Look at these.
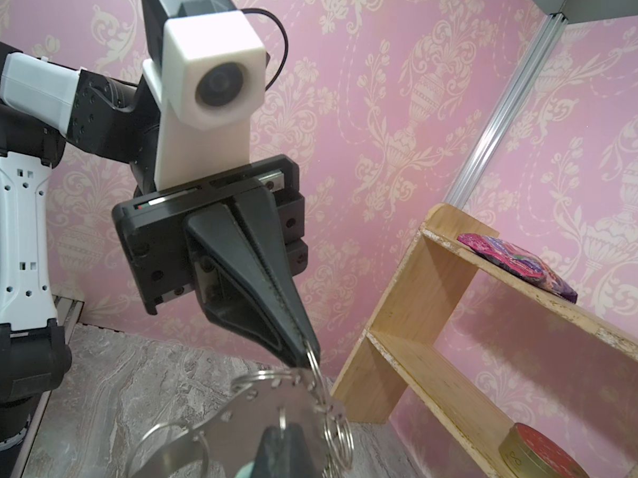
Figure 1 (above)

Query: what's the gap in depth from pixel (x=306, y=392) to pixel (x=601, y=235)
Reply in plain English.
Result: It's 56.2 cm deeper.
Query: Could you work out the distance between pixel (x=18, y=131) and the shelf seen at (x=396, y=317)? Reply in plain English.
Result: It's about 66.5 cm.
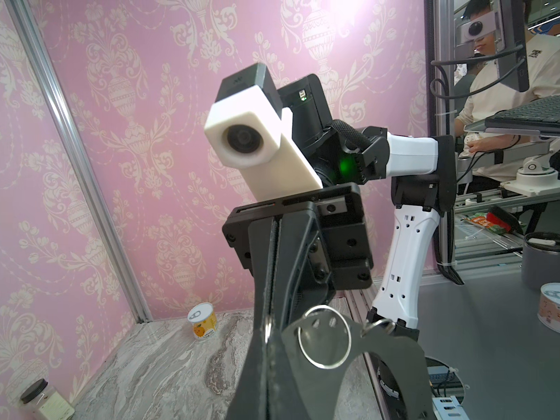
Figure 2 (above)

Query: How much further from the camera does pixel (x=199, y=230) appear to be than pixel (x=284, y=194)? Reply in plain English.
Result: Looks like 57.7 cm.
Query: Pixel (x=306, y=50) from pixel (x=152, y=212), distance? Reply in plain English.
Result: Roughly 62.9 cm.
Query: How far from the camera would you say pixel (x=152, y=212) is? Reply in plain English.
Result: 74.1 cm, roughly.
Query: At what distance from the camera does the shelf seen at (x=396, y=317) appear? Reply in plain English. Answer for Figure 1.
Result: Somewhere near 73.6 cm.
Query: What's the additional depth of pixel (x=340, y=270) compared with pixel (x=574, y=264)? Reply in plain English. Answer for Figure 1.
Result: Pixel (x=340, y=270) is farther by 20.0 cm.
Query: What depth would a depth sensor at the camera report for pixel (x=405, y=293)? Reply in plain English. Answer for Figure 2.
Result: Depth: 41.7 cm.
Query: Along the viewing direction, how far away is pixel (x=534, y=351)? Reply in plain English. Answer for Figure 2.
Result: Around 47.9 cm.
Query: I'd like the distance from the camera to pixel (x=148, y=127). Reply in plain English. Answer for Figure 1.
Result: It's roughly 25.7 cm from the lens.
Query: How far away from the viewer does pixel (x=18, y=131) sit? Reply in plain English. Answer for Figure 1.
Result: 36.7 cm or so.
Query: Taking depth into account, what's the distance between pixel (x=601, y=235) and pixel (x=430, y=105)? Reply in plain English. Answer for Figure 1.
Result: It comes to 40.3 cm.
